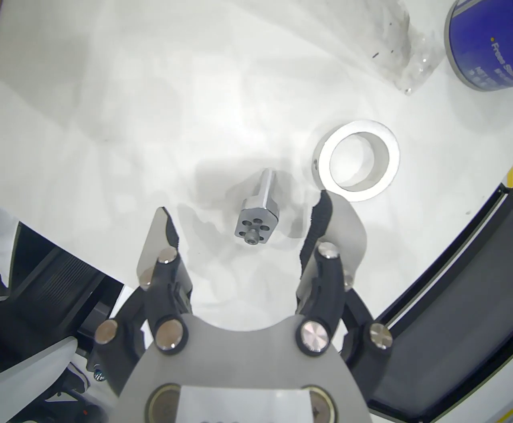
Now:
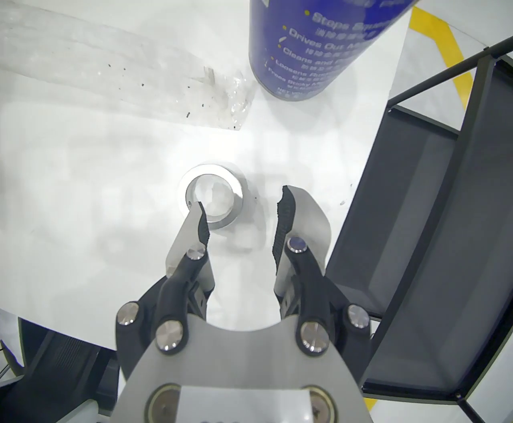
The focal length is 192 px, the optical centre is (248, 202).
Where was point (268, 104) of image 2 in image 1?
[447, 80]
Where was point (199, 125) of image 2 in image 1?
[368, 74]
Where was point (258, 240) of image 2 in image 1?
[373, 226]
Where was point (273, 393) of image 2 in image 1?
on the gripper
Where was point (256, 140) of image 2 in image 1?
[421, 114]
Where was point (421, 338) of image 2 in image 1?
[410, 360]
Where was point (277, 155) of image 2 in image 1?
[434, 138]
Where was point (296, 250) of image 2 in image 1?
moved
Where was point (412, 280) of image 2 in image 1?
[426, 305]
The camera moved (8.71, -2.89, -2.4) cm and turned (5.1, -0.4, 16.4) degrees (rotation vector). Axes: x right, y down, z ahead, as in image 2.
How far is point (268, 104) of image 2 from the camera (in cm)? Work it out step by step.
In image 1: (447, 80)
Lens distortion: too large to triangulate
Estimated depth ~ 13.6 cm
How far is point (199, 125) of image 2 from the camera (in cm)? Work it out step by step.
In image 1: (368, 74)
Lens distortion: too large to triangulate
Estimated depth ~ 14.0 cm
